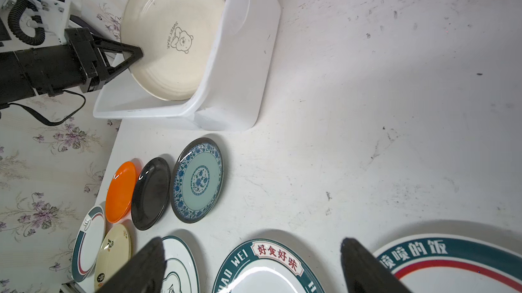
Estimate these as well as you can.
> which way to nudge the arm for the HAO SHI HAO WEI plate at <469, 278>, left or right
right
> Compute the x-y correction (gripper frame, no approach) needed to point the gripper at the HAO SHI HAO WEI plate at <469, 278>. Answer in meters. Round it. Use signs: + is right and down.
[0.19, 0.10]
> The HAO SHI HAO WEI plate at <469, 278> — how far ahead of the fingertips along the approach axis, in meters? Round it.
0.05
